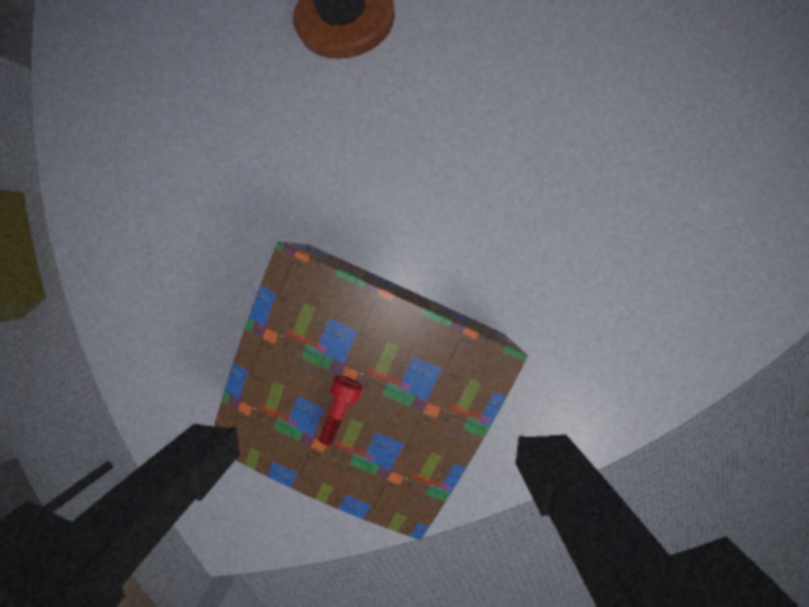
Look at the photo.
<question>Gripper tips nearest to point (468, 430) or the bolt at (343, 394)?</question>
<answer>The bolt at (343, 394)</answer>
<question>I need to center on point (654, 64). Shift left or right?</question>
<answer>Right</answer>
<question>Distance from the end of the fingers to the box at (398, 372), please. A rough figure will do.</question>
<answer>133 mm</answer>
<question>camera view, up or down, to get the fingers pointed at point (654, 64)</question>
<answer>Up</answer>
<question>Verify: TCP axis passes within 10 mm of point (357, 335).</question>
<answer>Nope</answer>
